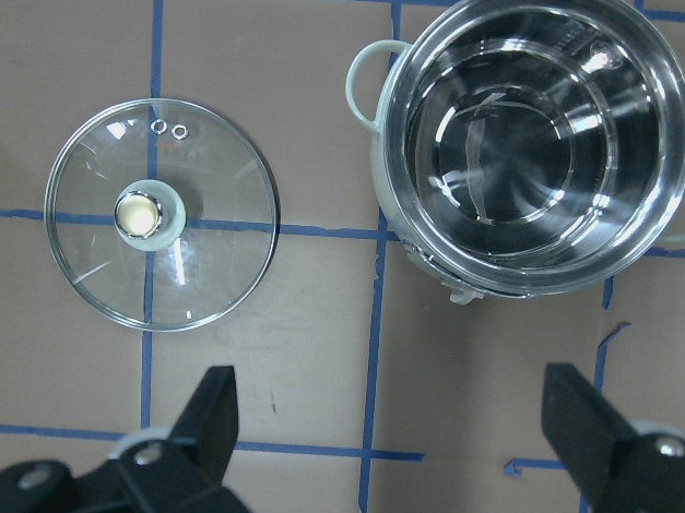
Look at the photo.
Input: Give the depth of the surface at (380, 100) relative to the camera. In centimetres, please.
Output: approximately 39.7 cm
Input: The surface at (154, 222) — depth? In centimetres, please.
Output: approximately 46.5 cm
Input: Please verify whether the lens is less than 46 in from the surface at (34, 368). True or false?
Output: true
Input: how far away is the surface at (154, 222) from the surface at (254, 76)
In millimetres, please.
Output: approximately 177 mm
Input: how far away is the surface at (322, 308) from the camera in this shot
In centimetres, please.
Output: approximately 53.3 cm
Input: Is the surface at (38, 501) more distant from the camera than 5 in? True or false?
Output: false
